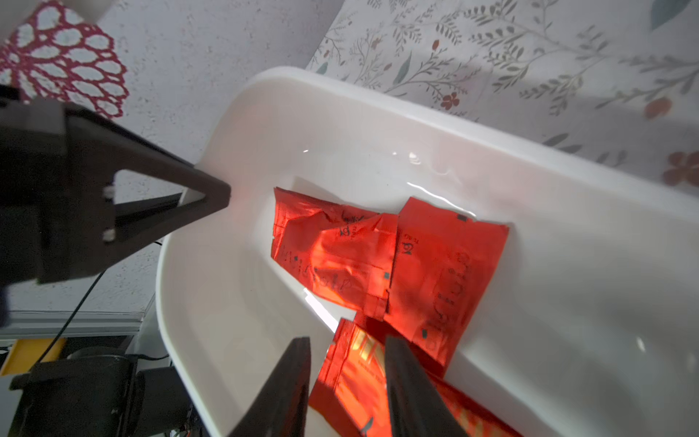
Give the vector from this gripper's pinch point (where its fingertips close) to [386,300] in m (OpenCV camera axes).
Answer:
(0.021, -0.007, 0.038)

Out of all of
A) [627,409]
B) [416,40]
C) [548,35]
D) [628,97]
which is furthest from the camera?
[416,40]

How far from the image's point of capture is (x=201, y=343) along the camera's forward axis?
0.152 metres

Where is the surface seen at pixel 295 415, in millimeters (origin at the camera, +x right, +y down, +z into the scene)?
(-16, 57, 75)

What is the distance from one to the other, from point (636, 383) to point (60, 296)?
784 millimetres

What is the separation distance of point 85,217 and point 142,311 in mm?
638

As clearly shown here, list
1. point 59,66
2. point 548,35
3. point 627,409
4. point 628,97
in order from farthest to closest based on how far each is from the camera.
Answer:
point 59,66, point 548,35, point 628,97, point 627,409

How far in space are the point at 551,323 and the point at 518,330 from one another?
15mm

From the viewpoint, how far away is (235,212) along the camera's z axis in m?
0.194

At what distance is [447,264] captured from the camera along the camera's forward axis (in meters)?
0.123

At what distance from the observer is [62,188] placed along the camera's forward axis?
0.098 meters

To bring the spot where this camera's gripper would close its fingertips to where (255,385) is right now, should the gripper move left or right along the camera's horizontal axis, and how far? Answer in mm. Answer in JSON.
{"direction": "left", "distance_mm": 55}

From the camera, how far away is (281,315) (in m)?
0.187

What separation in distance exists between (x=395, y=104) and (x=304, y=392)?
0.335 ft

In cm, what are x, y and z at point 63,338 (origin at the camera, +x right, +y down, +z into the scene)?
(-58.6, 23.9, 50.5)

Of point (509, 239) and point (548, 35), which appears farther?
point (548, 35)

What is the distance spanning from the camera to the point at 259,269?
205mm

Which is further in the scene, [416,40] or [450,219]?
[416,40]

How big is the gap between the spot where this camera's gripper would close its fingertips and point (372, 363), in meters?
0.038

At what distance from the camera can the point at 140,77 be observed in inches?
14.72

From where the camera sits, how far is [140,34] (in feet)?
1.145

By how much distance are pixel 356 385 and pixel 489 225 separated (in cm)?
10.4

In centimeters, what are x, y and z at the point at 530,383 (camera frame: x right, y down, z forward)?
(8.9, 7.6, 11.8)

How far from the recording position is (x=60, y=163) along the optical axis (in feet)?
0.309

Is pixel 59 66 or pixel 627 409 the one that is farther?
pixel 59 66

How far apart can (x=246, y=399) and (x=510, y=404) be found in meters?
0.138

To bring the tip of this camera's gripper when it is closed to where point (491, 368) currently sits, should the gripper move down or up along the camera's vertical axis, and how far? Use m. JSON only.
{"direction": "down", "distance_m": 0.024}
